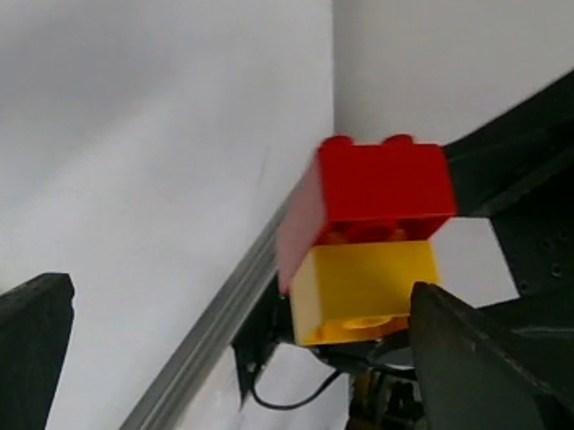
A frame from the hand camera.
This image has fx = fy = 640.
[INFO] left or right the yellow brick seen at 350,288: right
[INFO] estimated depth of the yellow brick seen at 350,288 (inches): 6.1
